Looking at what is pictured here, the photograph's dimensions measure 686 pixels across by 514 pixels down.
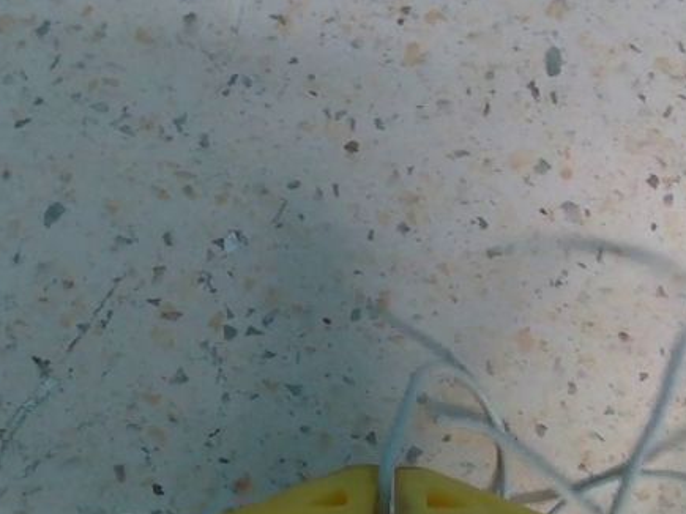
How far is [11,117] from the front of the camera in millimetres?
112

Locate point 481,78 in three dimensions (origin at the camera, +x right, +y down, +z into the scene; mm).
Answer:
(26, -33, 113)

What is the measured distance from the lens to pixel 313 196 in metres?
0.11

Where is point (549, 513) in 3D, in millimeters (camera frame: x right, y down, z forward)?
(38, 48, 110)

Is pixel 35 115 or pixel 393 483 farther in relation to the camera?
pixel 35 115

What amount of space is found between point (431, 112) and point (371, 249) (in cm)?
2.8

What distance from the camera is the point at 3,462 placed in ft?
0.36

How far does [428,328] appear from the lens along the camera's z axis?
0.364 feet

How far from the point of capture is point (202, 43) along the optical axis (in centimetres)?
11.3

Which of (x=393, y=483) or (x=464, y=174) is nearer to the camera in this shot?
(x=393, y=483)

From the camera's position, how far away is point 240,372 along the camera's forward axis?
0.362 ft

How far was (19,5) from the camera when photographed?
0.11 metres

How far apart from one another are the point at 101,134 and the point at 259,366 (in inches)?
1.96

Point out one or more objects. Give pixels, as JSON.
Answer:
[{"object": "thin white cable", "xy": [429, 368]}]

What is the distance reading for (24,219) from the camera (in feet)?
0.36

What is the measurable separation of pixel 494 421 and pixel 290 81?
7.2cm

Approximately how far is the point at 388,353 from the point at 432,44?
5.7cm
